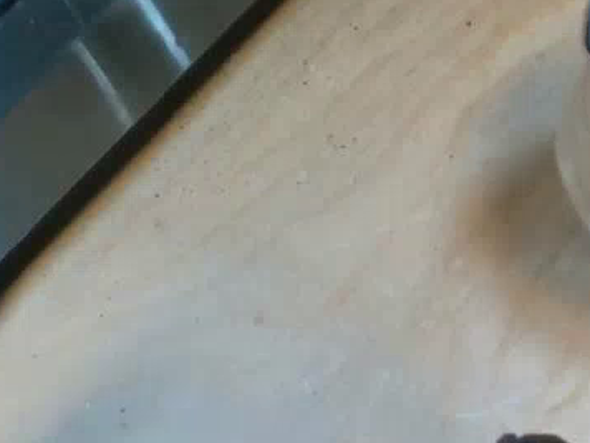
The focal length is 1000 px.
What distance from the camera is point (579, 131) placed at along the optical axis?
0.18 meters

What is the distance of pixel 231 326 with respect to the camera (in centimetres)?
21.2

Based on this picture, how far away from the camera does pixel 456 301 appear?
216mm

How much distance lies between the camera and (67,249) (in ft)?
0.73

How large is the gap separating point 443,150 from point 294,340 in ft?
0.20

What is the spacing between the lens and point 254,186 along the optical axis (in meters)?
0.23

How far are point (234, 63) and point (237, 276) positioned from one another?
60 mm

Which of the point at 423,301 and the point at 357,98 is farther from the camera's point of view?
the point at 357,98

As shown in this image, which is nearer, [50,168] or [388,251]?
[50,168]

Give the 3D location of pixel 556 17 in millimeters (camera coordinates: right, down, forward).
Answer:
(64, -50, 259)

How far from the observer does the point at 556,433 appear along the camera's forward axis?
20.1 cm

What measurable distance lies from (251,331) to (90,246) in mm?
42

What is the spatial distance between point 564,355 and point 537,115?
0.06 meters

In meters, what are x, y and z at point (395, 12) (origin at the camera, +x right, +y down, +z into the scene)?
(0.025, -0.052, 0.260)

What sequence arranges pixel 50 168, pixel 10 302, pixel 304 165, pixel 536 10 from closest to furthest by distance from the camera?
1. pixel 50 168
2. pixel 10 302
3. pixel 304 165
4. pixel 536 10

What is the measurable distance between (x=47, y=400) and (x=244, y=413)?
0.134ft

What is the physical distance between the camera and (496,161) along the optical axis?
23.6 centimetres

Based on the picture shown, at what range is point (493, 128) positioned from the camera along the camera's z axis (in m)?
0.24

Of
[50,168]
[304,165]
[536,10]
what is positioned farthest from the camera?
[536,10]

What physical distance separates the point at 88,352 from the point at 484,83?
4.49 inches

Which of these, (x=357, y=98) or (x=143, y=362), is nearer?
(x=143, y=362)

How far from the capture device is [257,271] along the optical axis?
0.22m

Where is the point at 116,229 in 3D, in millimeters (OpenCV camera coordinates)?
(-40, 2, 225)
